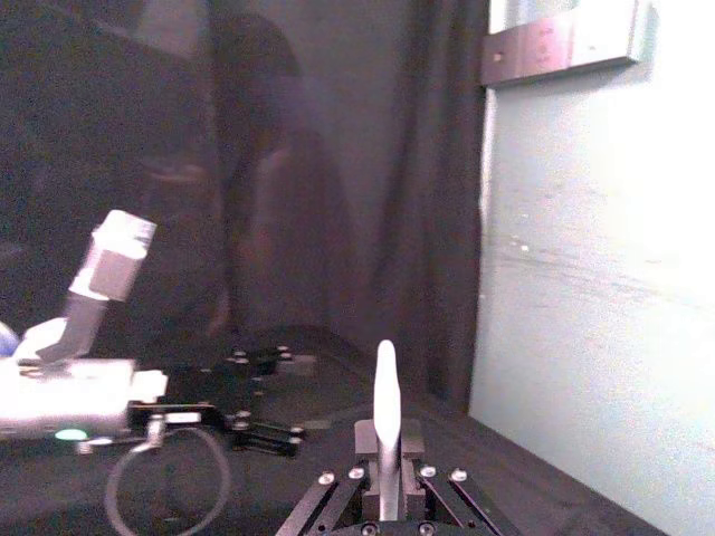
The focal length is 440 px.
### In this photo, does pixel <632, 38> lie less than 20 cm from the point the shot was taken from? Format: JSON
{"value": false}

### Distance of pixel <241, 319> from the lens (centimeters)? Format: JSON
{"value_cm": 85.2}

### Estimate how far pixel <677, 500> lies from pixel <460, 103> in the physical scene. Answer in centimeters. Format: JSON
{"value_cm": 73.5}

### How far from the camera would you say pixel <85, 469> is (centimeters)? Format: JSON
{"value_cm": 44.1}

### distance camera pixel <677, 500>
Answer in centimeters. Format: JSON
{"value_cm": 64.0}

